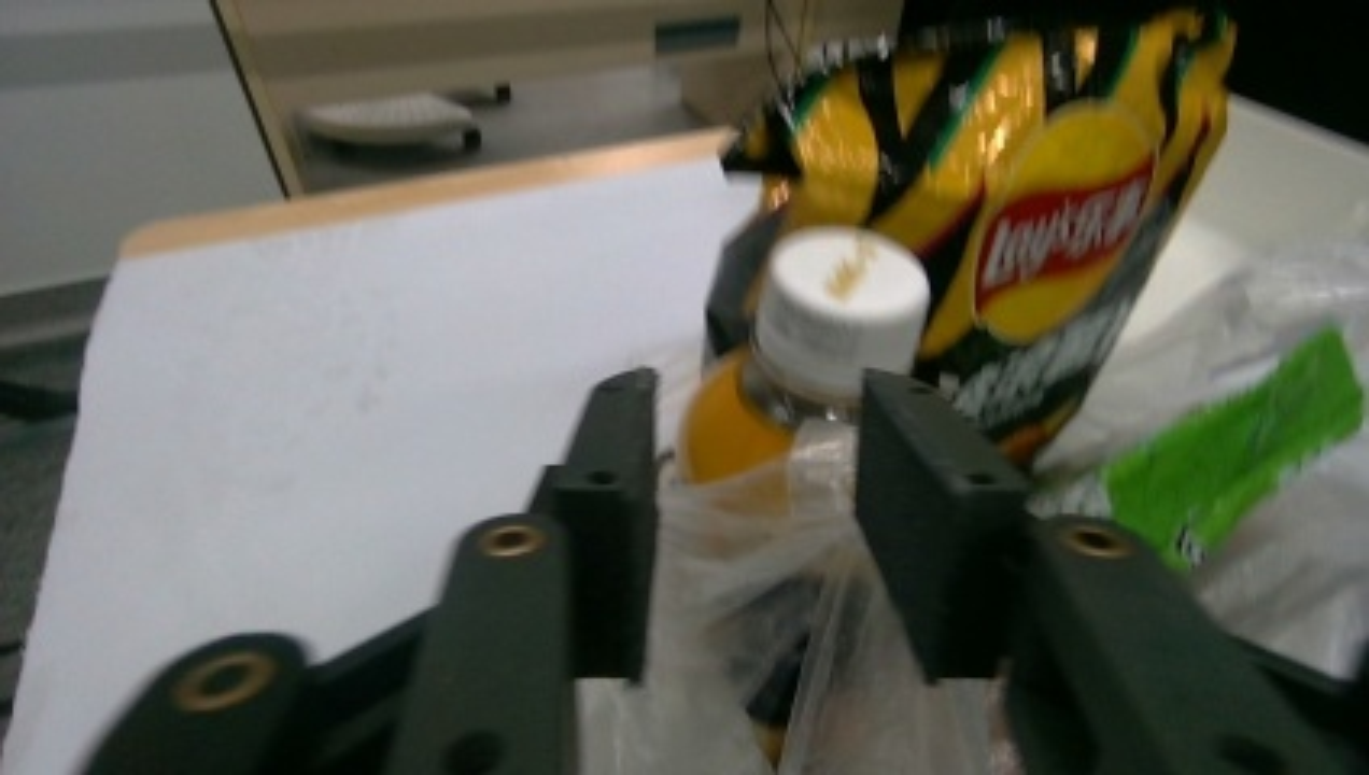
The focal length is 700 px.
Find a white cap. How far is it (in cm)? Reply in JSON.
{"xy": [847, 295], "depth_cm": 12.6}
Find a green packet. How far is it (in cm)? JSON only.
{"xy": [1180, 485], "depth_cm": 17.1}
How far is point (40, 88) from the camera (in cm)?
108.3
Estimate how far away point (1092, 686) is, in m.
0.053
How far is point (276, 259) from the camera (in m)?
0.420
